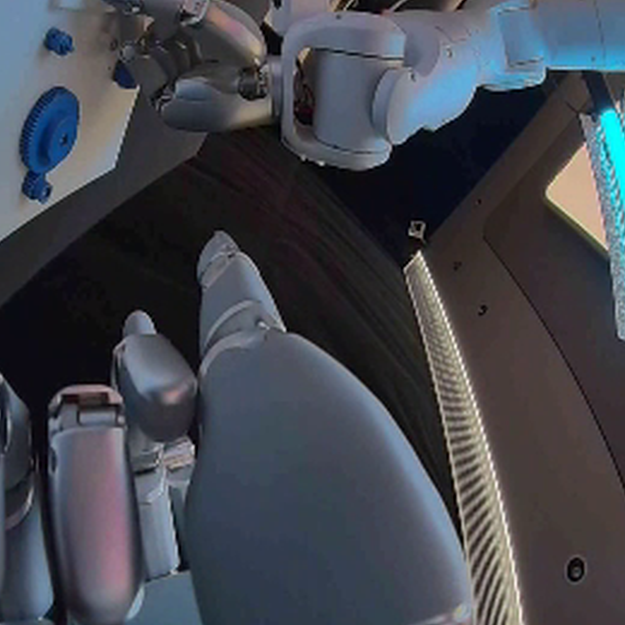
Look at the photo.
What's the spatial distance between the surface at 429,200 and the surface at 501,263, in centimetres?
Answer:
92.5 centimetres.
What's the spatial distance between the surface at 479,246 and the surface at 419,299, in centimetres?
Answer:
63.1 centimetres.
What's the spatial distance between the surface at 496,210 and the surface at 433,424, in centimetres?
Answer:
166.9 centimetres.
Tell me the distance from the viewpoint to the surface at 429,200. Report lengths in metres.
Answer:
3.013 metres.
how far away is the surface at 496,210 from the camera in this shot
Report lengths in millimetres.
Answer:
2649 millimetres.
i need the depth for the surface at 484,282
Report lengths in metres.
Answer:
2.366 metres.
